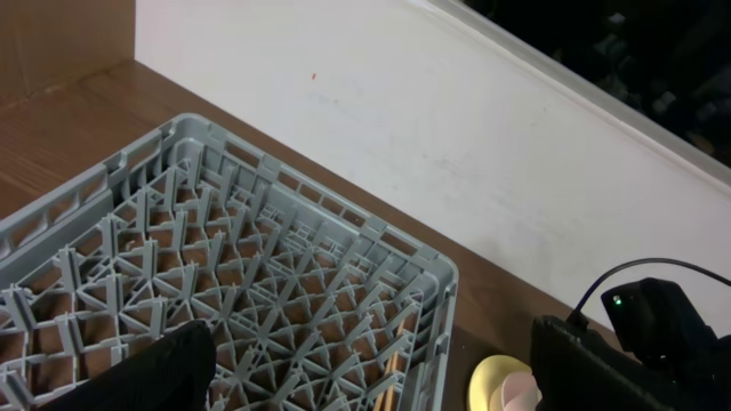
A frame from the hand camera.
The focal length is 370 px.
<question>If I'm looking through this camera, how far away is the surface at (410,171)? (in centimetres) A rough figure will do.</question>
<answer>71 cm</answer>
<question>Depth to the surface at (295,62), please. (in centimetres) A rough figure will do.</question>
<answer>65 cm</answer>
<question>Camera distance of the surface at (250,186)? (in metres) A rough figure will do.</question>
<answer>0.61 m</answer>
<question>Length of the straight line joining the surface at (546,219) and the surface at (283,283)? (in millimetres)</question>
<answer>487 mm</answer>
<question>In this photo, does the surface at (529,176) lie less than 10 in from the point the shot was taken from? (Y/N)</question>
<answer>N</answer>
